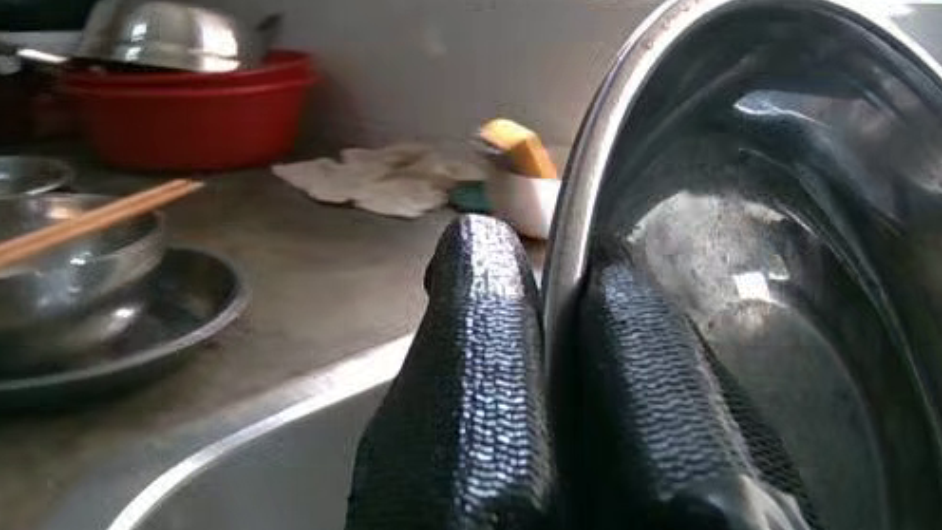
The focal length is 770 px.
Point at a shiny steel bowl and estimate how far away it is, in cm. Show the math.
Location: (143, 31)
Opposite edges: (88, 23), (265, 47)
Apparent span = √((265 − 88)² + (47 − 23)²) = 179 px
Physical span ≈ 18.3 cm
Distance = focal length × physical span ÷ apparent span = 770 × 18.3 ÷ 179 = 78.7 cm
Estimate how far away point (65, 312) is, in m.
0.346
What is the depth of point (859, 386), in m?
0.172
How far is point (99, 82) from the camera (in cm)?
75.2
